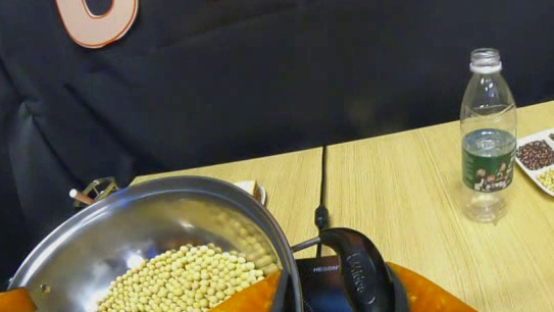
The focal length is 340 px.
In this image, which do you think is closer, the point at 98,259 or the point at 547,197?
the point at 98,259

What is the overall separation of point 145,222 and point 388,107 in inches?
20.18

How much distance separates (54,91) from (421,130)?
0.787 metres

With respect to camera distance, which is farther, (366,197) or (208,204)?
(366,197)

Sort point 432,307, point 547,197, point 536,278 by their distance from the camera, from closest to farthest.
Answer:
point 432,307
point 536,278
point 547,197

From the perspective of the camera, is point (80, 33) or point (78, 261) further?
point (80, 33)

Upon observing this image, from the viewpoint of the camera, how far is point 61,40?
0.547 m

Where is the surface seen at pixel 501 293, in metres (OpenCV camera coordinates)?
(0.207, 0.159, 0.234)

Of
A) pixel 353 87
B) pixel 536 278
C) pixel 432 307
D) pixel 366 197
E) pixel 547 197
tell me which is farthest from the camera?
pixel 353 87

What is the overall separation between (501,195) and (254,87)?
18.68 inches

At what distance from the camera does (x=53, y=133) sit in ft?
2.159

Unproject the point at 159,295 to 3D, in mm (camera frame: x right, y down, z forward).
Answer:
(-87, 113, 204)

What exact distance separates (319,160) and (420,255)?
287mm

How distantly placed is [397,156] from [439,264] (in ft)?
0.799

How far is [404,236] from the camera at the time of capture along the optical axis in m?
0.357

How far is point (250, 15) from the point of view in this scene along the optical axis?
529 mm

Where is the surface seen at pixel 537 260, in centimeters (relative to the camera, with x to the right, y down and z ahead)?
(25.9, 13.3, 24.0)

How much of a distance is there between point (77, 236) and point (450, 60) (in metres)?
0.648

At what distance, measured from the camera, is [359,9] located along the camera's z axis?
507 millimetres

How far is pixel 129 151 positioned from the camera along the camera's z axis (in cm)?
70.8

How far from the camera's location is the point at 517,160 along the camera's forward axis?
357 millimetres

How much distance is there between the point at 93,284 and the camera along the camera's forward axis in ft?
0.754

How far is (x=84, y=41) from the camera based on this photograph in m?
0.555
